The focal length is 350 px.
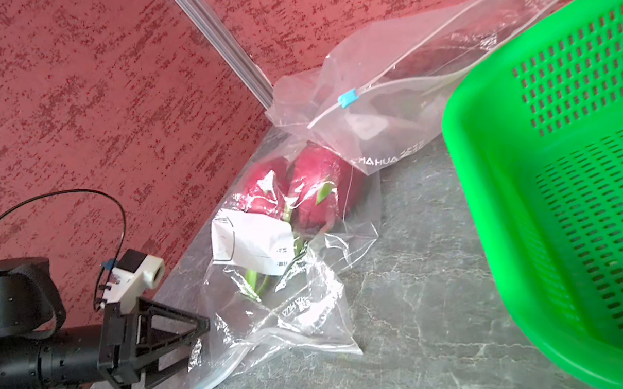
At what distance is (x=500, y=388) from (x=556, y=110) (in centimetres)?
22.5

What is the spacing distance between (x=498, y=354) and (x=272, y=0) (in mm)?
624

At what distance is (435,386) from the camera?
0.824 ft

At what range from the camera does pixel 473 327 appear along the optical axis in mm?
261

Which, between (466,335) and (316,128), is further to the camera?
(316,128)

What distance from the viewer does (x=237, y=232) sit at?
425 millimetres

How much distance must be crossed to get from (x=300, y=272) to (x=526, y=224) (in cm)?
24.4

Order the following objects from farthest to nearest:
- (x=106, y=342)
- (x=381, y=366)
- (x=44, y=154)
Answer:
(x=44, y=154) > (x=106, y=342) > (x=381, y=366)

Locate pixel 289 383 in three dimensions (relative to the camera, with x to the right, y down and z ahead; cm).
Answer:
(-2.1, 17.9, 34.3)

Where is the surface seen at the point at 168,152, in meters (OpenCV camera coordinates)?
(-0.291, -0.078, 0.752)

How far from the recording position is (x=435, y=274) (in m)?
0.312

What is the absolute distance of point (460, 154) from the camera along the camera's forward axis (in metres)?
0.246

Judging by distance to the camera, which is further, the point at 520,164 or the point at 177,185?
the point at 177,185

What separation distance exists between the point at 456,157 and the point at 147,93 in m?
0.657

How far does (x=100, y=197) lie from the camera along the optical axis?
0.679m

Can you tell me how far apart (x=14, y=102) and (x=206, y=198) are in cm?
34.1

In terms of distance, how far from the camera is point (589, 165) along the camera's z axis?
27.3 centimetres

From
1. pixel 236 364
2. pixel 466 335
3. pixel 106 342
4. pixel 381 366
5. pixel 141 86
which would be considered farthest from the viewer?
pixel 141 86

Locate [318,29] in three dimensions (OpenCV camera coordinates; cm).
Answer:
(1.6, -27.0, 63.5)

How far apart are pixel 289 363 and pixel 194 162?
0.534m

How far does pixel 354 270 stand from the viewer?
1.245 ft

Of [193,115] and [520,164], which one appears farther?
[193,115]

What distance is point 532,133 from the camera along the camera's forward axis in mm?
305
